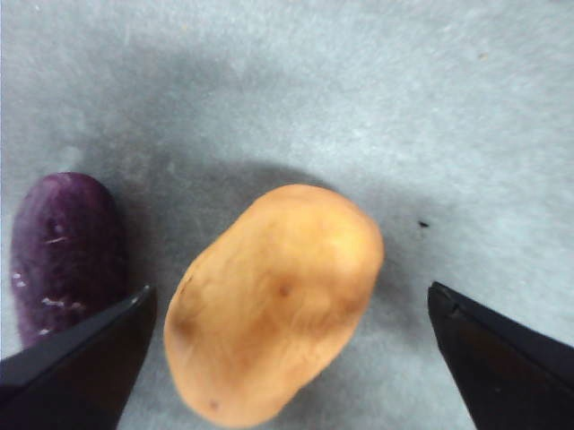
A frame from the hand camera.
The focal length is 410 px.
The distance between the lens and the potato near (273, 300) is 12.4 centimetres.
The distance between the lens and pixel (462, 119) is 16.3 centimetres.
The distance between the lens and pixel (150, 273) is 19.7 centimetres.
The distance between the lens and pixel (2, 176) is 21.8 centimetres.
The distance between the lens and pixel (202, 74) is 19.0 centimetres.
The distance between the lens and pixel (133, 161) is 19.9 centimetres.
